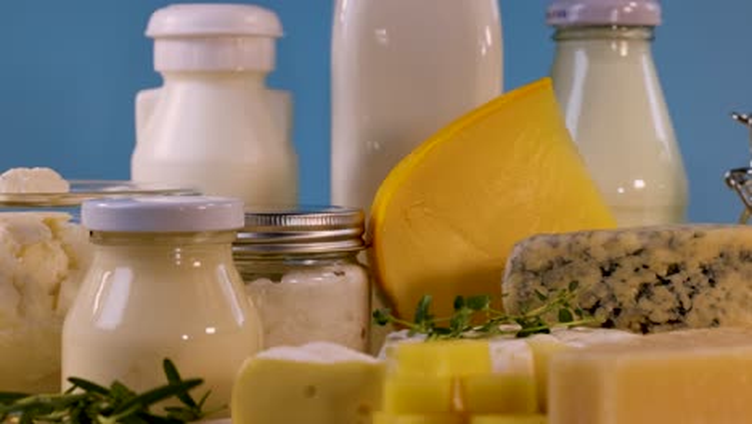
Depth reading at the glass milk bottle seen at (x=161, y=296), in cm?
83.3 centimeters

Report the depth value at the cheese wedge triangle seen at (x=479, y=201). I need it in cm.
99.9 centimeters

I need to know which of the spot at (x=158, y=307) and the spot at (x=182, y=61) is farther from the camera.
The spot at (x=182, y=61)

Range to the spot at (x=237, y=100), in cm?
106.3 centimeters

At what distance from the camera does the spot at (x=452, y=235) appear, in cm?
99.5 centimeters

